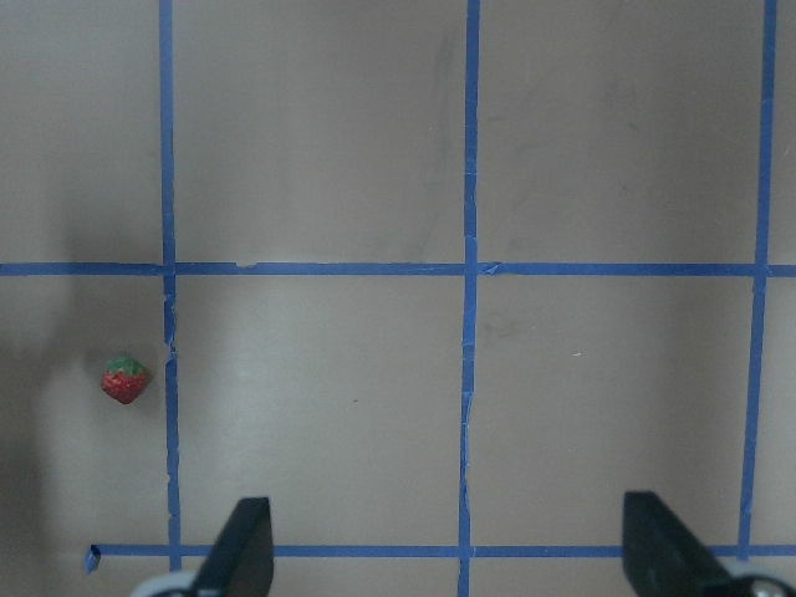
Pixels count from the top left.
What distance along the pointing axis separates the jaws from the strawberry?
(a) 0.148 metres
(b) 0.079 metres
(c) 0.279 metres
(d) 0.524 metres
c
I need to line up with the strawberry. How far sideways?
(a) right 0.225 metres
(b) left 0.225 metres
b
